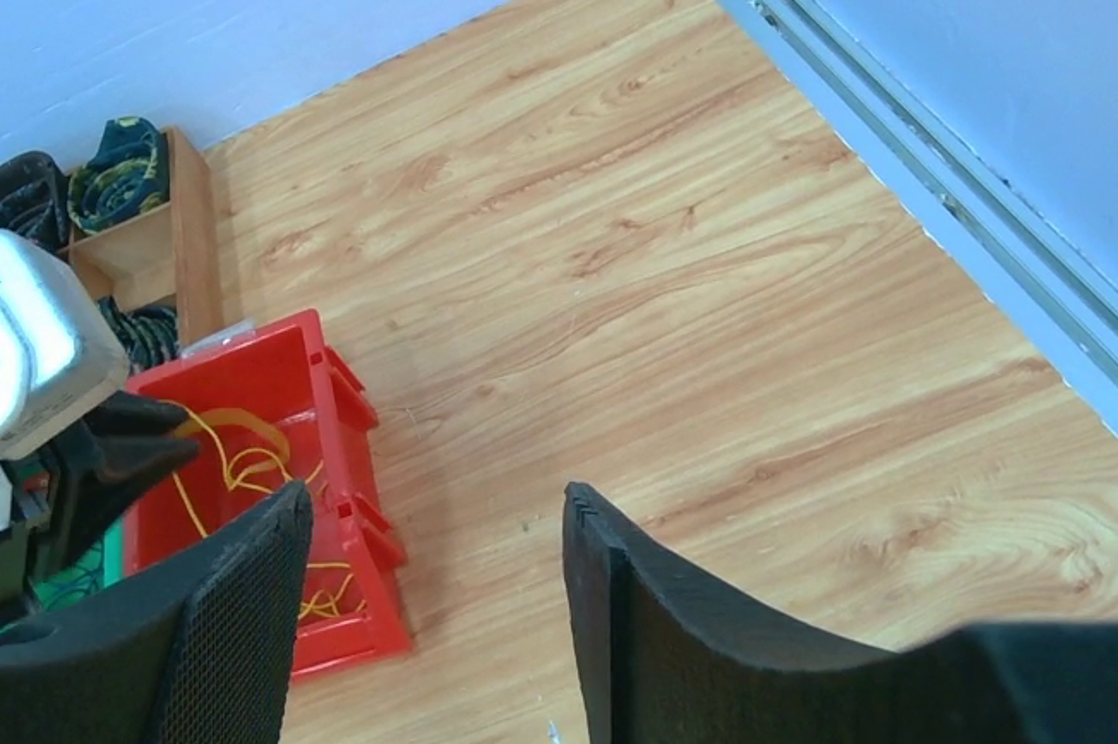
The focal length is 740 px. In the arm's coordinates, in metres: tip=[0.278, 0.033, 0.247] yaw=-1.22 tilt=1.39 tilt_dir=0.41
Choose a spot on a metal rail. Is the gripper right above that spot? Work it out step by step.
Metal rail: at (983, 242)
Spot straight below the gripper: (602, 687)
Error right in the picture ≈ 0.235 m
Error up in the picture ≈ 0.234 m
Picture right, in the arm's axes = (cos(yaw), sin(yaw)) = (cos(-1.22), sin(-1.22)) = (0.344, -0.939)
Picture up, in the arm's axes = (-sin(yaw), cos(yaw)) = (0.939, 0.344)
Move = error right · picture right + error up · picture up = 0.235 · (0.344, -0.939) + 0.234 · (0.939, 0.344) = (0.301, -0.140) m
Goal = tip + move = (0.278, 0.033) + (0.301, -0.140) = (0.579, -0.107) m
Length of the move = √(0.301² + (-0.140)²) = 0.332 m
Lined up (within 0.02 m)? 0.332 ≥ 0.02, so no
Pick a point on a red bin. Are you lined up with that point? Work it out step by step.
Red bin: at (340, 515)
Spot straight below the gripper: (602, 687)
Error right in the picture ≈ -0.104 m
Error up in the picture ≈ 0.068 m
Picture right, in the arm's axes = (cos(yaw), sin(yaw)) = (cos(-1.22), sin(-1.22)) = (0.344, -0.939)
Picture up, in the arm's axes = (-sin(yaw), cos(yaw)) = (0.939, 0.344)
Move = error right · picture right + error up · picture up = -0.104 · (0.344, -0.939) + 0.068 · (0.939, 0.344) = (0.028, 0.121) m
Goal = tip + move = (0.278, 0.033) + (0.028, 0.121) = (0.306, 0.154) m
Length of the move = √(0.028² + 0.121²) = 0.124 m
Lined up (within 0.02 m)? 0.124 ≥ 0.02, so no
